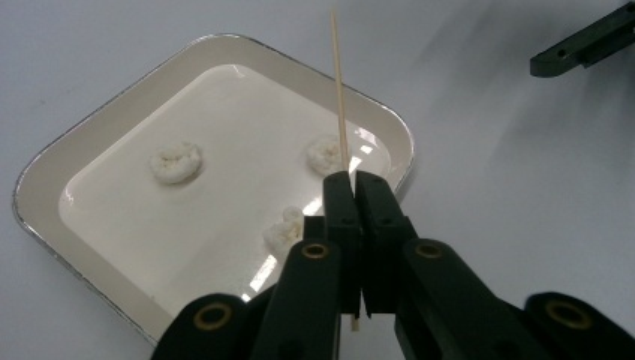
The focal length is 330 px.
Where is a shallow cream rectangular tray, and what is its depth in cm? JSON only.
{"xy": [162, 243], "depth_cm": 15.0}
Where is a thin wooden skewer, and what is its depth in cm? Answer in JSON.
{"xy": [334, 21], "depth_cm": 23.7}
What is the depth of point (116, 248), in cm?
14.8
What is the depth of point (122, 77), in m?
0.204
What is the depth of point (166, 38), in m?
0.226
